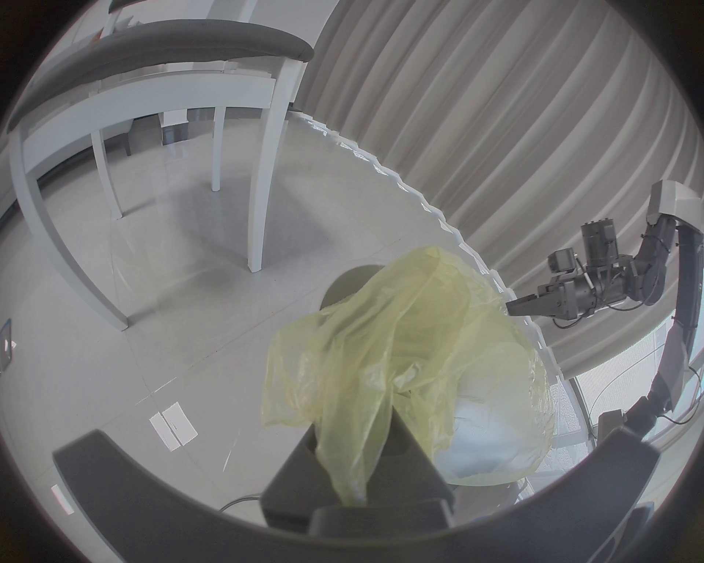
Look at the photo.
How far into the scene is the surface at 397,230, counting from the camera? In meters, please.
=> Maybe 0.846 meters.
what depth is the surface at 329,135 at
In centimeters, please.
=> About 135.9 centimeters from the camera.
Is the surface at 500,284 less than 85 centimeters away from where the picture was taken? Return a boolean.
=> False
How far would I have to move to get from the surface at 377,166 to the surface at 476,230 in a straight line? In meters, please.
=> Roughly 0.853 meters in a straight line.
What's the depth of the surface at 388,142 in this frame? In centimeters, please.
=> I'd say 117.5 centimeters.
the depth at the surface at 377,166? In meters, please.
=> It's 1.309 meters away.
